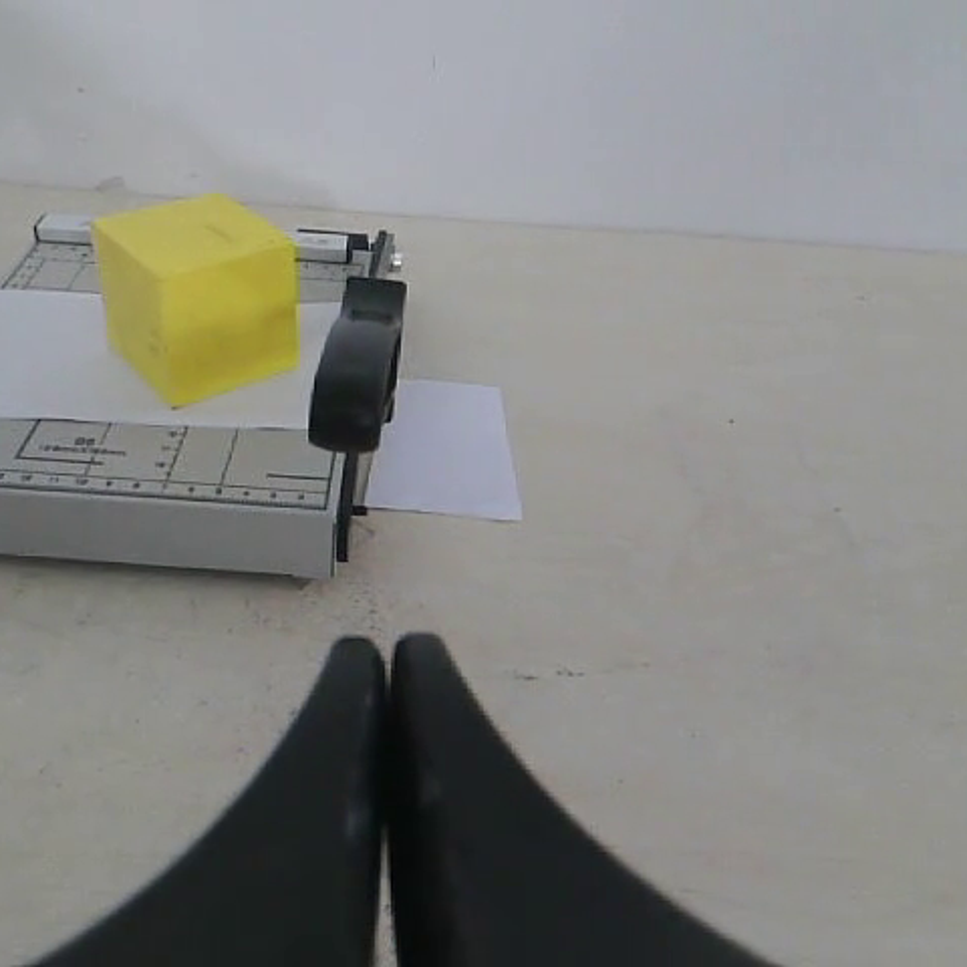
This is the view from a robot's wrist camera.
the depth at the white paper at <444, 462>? 17.5 inches.
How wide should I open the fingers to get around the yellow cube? 3.2 inches.
